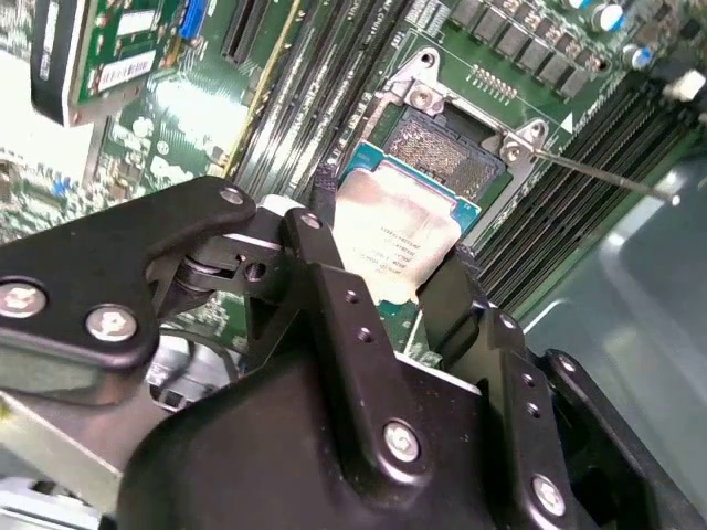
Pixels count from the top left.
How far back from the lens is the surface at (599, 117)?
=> approx. 0.181 m
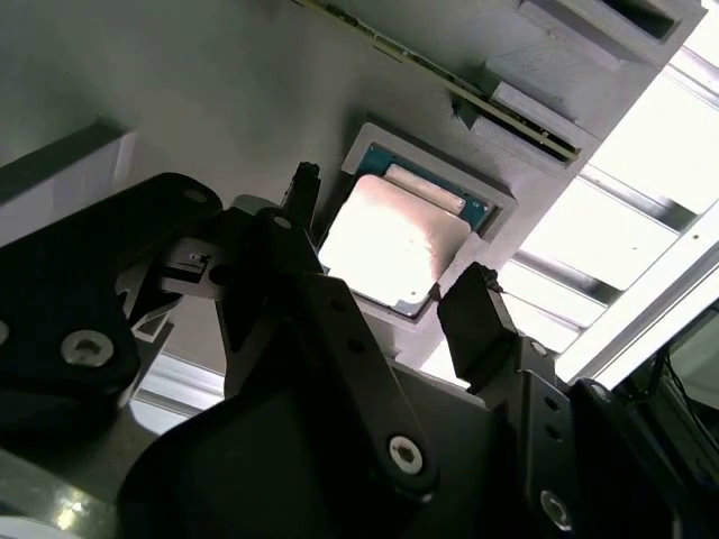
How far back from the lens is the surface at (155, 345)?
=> approx. 0.187 m
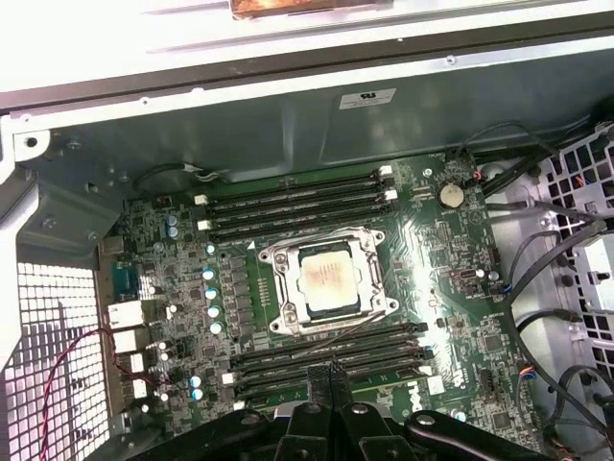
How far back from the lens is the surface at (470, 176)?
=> approx. 0.323 m
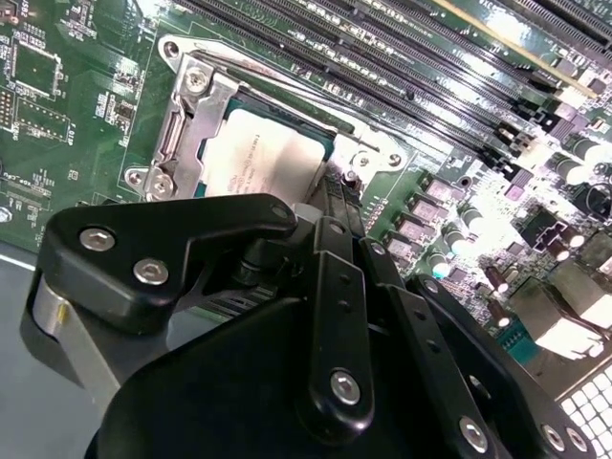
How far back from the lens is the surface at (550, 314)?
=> approx. 0.163 m
